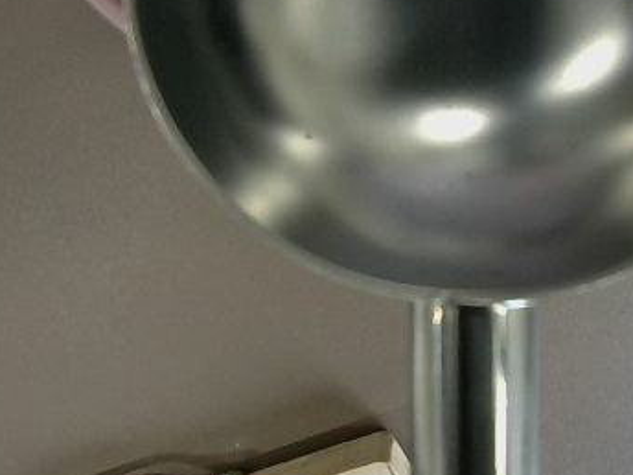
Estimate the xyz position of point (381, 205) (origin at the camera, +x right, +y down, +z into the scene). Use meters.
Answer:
(0.009, -0.004, 0.114)

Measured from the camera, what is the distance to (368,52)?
0.117 meters

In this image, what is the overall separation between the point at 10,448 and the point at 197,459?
0.241 ft

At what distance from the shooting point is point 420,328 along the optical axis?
0.116m

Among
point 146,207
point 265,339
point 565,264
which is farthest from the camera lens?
point 265,339

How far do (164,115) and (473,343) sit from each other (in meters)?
0.051

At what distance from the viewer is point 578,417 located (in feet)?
1.020

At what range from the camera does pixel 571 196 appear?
0.110m

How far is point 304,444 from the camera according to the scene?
33.2 cm

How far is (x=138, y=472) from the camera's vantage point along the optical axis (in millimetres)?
349

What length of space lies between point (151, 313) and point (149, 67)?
20.2cm

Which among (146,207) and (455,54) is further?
(146,207)

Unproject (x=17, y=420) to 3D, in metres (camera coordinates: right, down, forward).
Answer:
(-0.113, 0.069, 0.341)

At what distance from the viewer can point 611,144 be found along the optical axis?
0.111 m

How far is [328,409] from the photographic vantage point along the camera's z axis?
0.321m

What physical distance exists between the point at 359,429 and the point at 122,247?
4.38 inches

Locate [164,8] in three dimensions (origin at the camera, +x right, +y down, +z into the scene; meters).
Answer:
(-0.021, -0.031, 0.116)

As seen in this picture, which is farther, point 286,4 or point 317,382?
point 317,382

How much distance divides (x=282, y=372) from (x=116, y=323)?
61mm

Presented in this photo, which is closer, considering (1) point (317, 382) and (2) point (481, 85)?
(2) point (481, 85)

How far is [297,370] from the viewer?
1.029 feet

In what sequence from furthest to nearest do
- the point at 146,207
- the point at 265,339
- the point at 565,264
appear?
the point at 265,339, the point at 146,207, the point at 565,264

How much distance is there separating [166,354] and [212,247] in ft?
0.166
